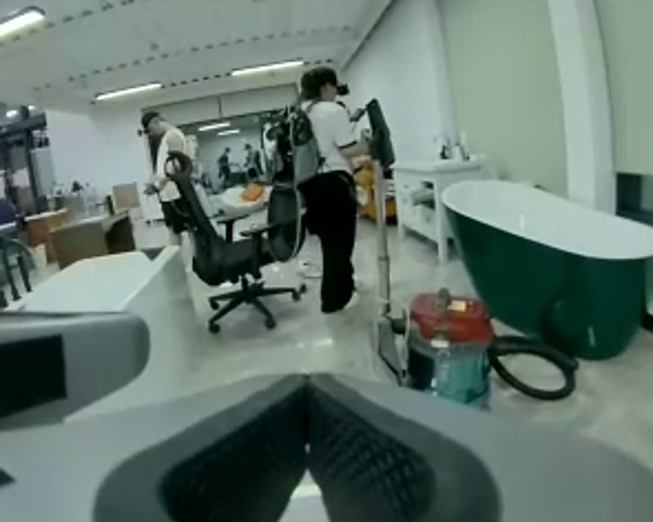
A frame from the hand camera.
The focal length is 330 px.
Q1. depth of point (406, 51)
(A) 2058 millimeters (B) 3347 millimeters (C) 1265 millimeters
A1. B

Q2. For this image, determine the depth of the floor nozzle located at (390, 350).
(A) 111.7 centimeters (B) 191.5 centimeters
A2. A

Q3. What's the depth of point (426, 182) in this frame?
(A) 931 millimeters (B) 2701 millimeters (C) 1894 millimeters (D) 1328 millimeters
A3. B

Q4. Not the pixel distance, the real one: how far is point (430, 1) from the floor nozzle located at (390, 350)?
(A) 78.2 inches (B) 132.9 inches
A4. B

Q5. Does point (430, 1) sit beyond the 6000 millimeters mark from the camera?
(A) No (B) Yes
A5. A

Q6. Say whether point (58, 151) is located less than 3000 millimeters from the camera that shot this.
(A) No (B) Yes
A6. A

